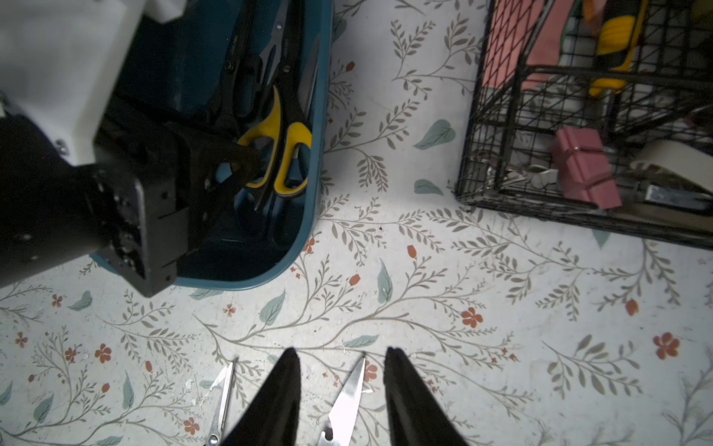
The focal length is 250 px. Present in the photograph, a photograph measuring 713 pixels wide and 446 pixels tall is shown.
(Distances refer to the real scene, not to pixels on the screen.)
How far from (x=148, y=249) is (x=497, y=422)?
253mm

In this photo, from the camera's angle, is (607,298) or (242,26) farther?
(242,26)

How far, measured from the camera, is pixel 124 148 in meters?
0.11

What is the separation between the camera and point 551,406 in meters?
0.18

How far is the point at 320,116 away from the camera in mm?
143

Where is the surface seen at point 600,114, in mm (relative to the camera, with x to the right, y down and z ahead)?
(181, -69, 177)

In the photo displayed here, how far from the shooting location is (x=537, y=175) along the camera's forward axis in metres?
0.18

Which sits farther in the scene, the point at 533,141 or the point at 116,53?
the point at 533,141

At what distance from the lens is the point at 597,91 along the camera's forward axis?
17.0cm

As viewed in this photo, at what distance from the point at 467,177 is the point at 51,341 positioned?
1.333 feet

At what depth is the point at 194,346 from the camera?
223 mm

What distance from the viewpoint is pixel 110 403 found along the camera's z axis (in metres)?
0.23

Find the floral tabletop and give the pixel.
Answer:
(501, 289)

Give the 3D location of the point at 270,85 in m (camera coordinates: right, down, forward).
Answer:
(-0.063, -0.103, 0.207)

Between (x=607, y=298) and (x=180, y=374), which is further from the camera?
(x=180, y=374)

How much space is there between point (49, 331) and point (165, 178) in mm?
280

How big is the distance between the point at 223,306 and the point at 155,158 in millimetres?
149

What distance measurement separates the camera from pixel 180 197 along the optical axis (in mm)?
119
